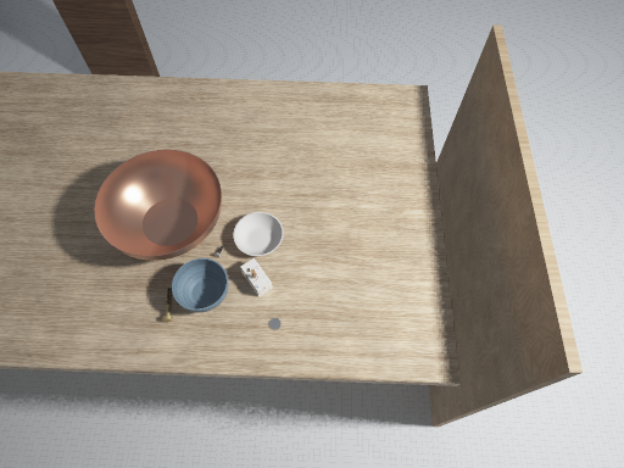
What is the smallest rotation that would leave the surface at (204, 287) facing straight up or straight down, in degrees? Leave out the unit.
2

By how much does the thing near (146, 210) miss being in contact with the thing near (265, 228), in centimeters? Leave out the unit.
4.3

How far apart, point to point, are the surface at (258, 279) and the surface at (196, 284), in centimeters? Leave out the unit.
13.3

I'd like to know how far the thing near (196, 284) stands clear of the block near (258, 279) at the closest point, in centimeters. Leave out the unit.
3.2

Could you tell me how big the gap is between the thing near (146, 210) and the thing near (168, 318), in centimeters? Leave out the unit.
6.0

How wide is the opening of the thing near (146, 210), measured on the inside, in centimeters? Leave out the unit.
25.2

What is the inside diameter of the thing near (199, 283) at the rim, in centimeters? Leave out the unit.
10.3

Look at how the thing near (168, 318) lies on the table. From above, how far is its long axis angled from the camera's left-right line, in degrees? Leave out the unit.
86

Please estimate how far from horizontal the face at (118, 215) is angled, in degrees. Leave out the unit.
47

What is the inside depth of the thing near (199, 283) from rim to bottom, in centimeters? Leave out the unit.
4.8

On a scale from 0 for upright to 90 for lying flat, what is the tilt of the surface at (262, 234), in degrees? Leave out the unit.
89

